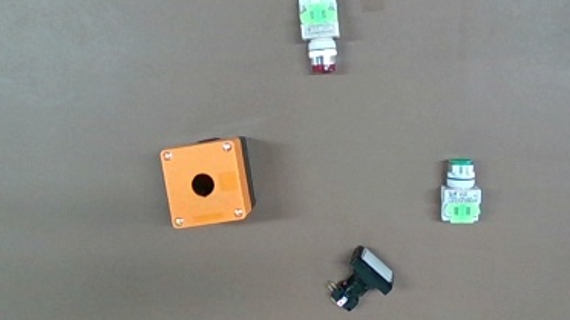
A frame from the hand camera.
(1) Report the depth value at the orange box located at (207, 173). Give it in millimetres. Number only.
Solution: 563
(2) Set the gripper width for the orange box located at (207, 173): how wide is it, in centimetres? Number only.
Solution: 7.9
